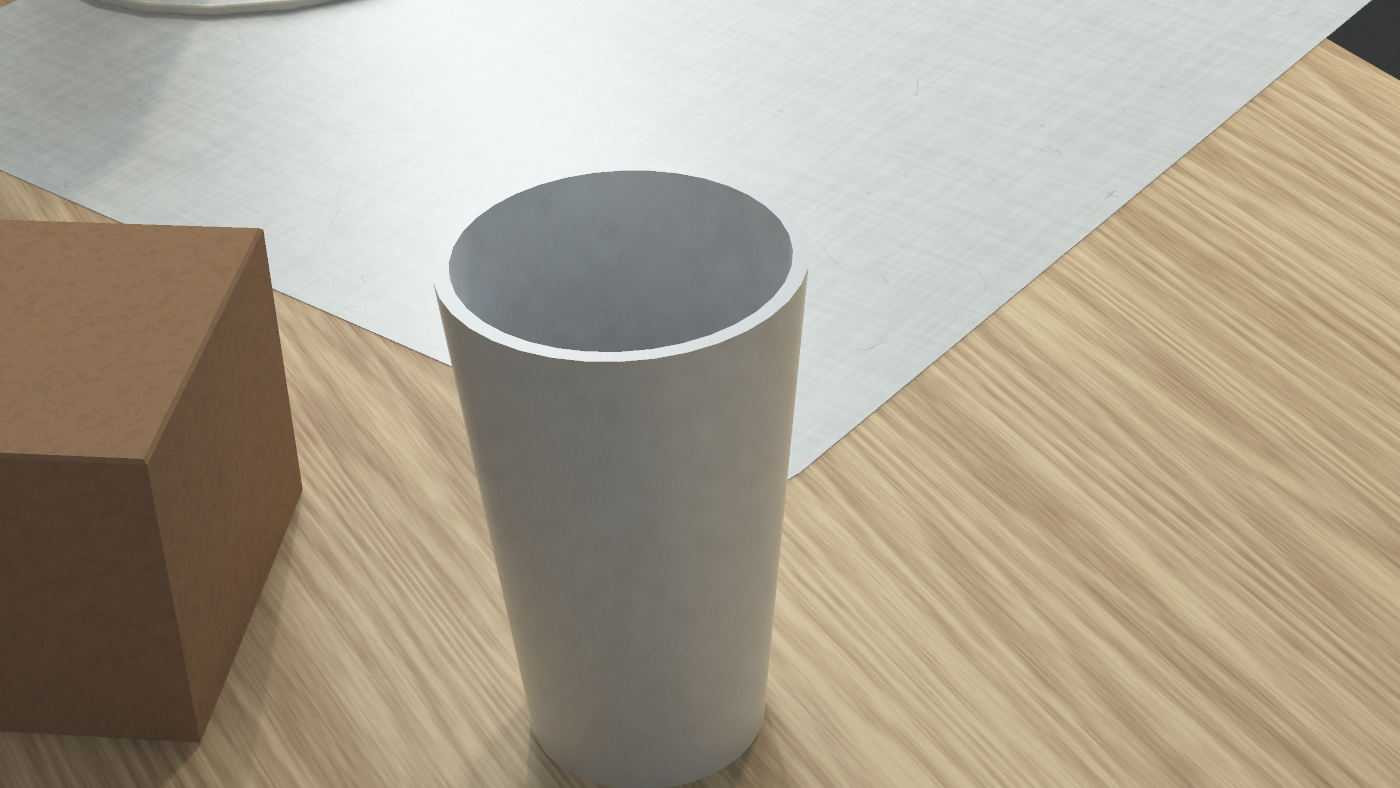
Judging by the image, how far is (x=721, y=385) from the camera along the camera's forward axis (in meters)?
0.449

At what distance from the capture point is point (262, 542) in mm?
562

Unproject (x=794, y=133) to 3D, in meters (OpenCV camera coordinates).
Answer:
(0.027, -0.073, 0.724)

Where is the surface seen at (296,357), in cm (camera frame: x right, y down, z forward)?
(-10.0, -0.9, 64.0)

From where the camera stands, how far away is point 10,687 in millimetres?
521

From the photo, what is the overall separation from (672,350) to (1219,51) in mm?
364

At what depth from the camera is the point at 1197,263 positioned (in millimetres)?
662

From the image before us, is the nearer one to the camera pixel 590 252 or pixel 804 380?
pixel 590 252

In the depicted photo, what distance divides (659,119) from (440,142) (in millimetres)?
62

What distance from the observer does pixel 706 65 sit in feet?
2.493

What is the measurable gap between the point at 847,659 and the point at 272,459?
0.134 meters

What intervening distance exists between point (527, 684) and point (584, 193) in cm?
9.8

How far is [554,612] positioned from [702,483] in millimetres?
43

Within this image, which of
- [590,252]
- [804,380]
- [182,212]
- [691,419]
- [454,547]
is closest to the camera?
[691,419]

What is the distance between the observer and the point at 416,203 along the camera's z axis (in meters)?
0.700

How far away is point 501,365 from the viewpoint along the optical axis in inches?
17.64

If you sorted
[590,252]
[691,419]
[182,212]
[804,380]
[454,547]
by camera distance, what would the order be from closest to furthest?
[691,419], [590,252], [454,547], [804,380], [182,212]

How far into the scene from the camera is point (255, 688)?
538 millimetres

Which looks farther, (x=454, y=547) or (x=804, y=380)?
(x=804, y=380)

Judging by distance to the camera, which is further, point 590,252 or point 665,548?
point 590,252

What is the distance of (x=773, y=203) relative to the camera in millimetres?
480

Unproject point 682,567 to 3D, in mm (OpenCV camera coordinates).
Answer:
(-3, 32, 472)
